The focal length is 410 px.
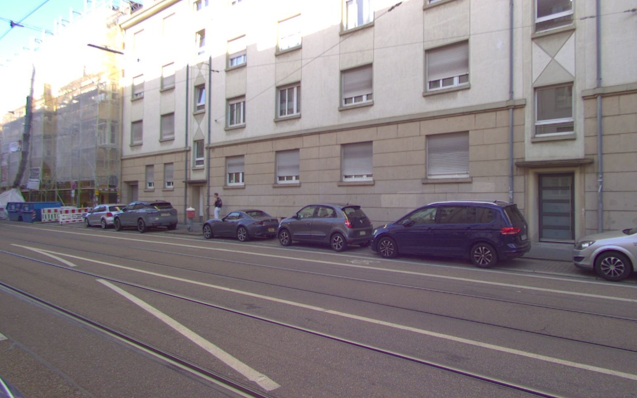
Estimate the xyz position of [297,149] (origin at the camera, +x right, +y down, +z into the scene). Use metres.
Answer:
(-0.99, -2.31, 19.94)

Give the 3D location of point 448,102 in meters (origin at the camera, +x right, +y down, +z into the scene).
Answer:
(4.77, -3.45, 14.88)

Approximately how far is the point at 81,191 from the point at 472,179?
29.8 meters

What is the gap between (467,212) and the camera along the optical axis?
34.5 ft

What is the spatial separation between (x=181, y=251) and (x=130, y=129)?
21695 millimetres

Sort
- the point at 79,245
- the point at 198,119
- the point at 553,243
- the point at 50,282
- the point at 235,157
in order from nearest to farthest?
the point at 50,282
the point at 553,243
the point at 79,245
the point at 235,157
the point at 198,119

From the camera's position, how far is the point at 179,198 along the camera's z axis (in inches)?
1047

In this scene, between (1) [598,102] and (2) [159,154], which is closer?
(1) [598,102]

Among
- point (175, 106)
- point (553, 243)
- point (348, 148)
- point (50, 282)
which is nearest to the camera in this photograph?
point (50, 282)

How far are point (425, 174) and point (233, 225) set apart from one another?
7813mm

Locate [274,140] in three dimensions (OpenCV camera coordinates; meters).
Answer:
(-2.18, -2.86, 20.92)

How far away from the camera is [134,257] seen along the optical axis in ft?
38.3

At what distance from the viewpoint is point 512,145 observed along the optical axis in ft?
43.7

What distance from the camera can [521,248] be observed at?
984 cm

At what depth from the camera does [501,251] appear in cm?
990

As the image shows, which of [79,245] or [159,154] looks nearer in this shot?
[79,245]

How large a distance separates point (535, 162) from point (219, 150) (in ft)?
55.6

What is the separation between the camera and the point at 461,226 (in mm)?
10419

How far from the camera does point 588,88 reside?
12.0 m

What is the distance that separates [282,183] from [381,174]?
19.7 ft

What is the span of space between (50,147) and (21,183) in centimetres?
425

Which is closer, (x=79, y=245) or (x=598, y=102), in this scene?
(x=598, y=102)

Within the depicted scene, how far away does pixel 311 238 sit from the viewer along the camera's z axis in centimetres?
1411
